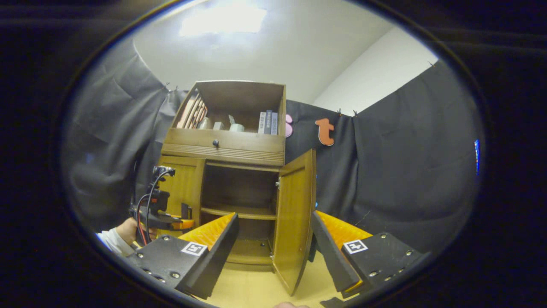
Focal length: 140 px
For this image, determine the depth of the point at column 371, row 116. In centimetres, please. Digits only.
104.0
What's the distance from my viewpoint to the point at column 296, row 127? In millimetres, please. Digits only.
1130
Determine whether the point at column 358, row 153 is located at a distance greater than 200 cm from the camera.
no
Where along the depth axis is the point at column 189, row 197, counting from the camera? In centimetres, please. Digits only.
45.9
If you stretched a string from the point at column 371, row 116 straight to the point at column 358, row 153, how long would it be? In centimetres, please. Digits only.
45.1
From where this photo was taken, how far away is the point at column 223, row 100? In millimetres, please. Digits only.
890
